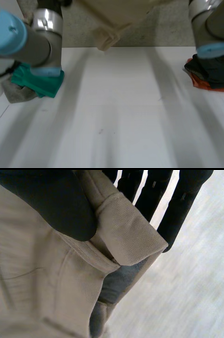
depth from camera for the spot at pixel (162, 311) I'd say 477 millimeters.
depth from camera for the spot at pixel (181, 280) I'd say 510 millimeters.
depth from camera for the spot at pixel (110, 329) I'd say 459 millimeters.
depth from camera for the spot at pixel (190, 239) I'd say 563 millimeters.
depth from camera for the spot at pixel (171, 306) I'd say 483 millimeters.
